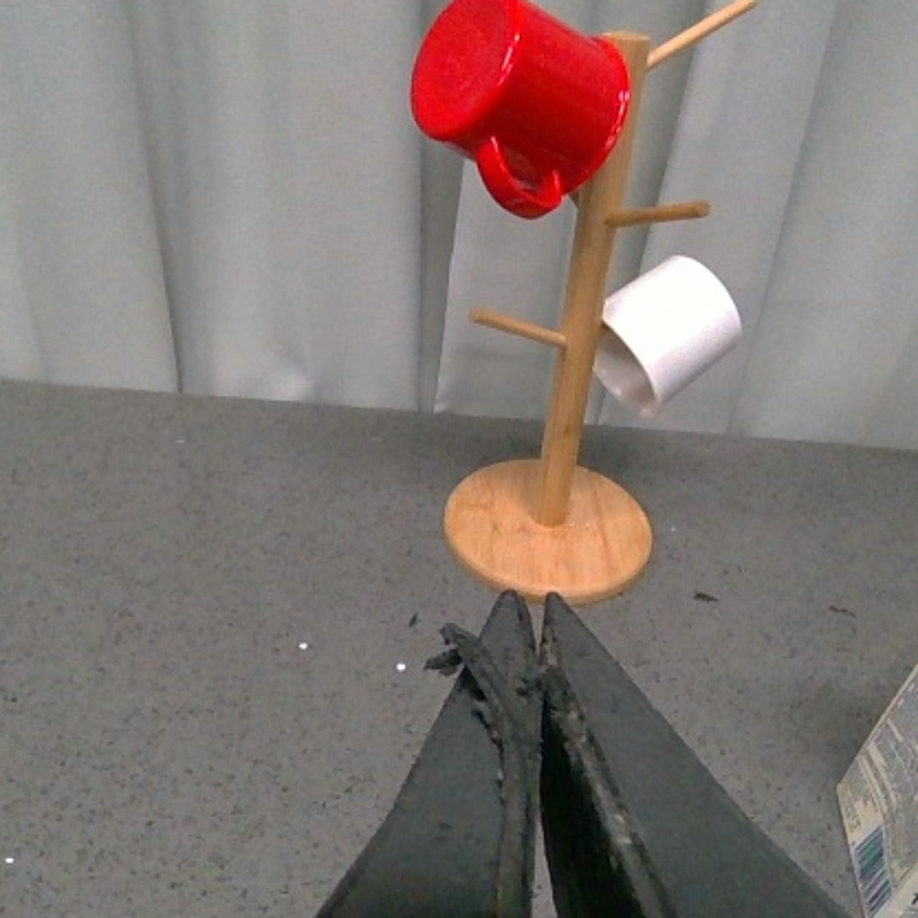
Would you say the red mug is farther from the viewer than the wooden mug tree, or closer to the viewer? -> closer
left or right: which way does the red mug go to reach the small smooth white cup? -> right
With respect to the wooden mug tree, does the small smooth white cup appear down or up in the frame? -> up
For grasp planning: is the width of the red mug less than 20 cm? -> Yes.
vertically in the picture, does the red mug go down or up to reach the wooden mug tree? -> down
